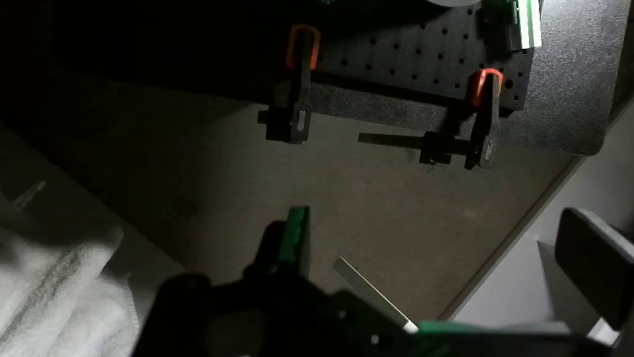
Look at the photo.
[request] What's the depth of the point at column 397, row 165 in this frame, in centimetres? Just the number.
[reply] 145.5
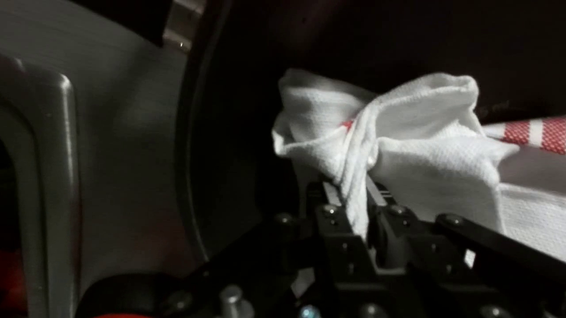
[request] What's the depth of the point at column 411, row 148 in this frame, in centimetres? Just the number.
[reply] 14.9
